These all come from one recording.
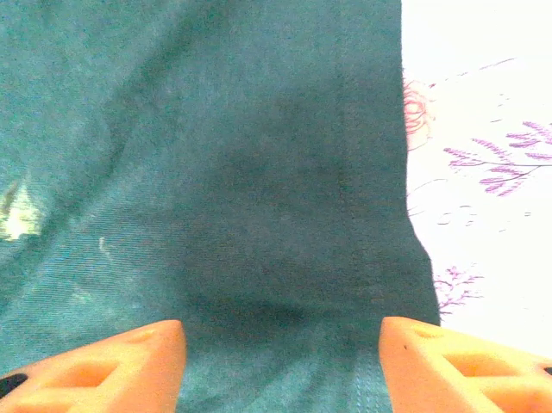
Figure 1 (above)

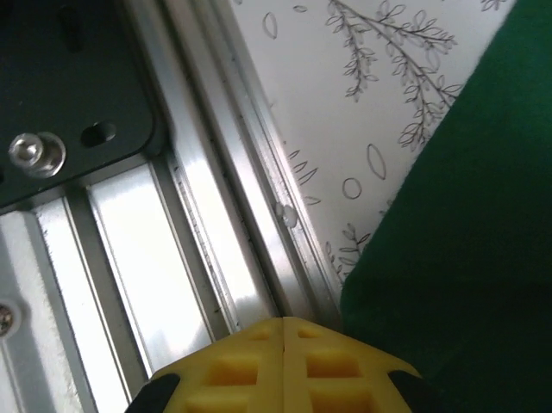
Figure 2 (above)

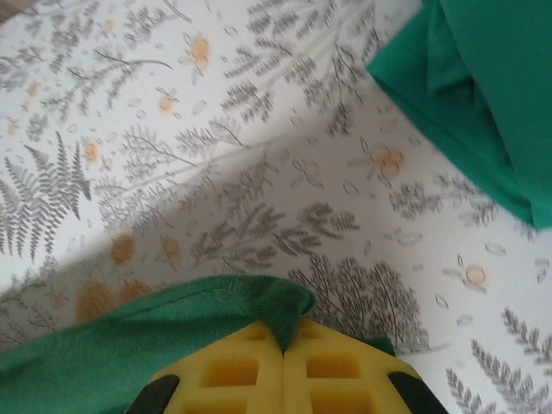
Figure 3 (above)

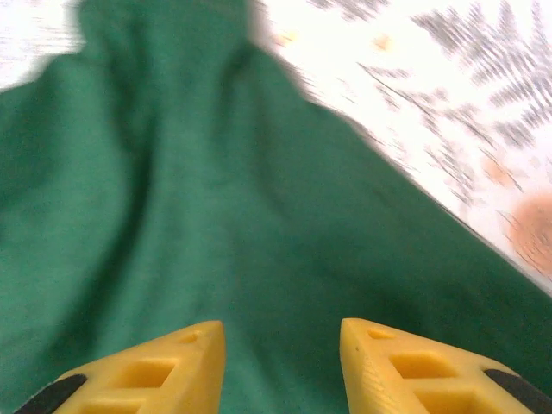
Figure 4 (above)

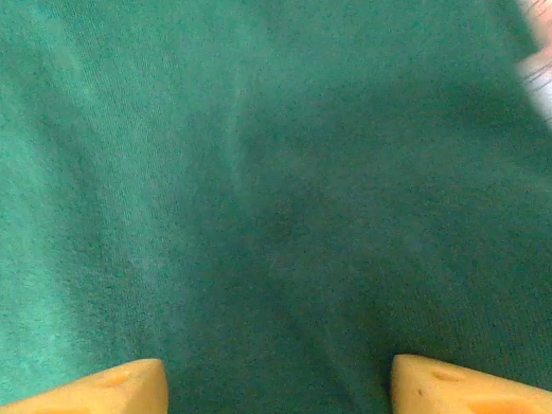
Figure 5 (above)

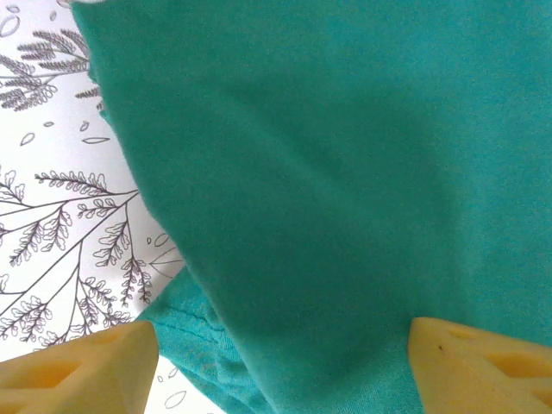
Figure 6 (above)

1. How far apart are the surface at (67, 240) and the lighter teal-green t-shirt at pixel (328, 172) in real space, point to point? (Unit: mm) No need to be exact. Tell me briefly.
It's about 93mm.
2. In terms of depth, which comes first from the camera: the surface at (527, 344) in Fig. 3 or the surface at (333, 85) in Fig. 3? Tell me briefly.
That's the surface at (527, 344) in Fig. 3.
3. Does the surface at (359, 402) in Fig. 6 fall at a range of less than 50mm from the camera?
No.
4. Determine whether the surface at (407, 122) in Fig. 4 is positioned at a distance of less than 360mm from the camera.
Yes.
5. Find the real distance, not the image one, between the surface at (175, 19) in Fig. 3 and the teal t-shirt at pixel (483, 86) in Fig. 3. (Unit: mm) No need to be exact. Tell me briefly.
That's roughly 197mm.
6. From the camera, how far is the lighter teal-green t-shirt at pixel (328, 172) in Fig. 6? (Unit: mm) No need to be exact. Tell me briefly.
About 102mm from the camera.
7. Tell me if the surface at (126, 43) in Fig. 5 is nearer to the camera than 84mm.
No.
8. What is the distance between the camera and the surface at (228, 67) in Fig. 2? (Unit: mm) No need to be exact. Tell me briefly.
That's 112mm.
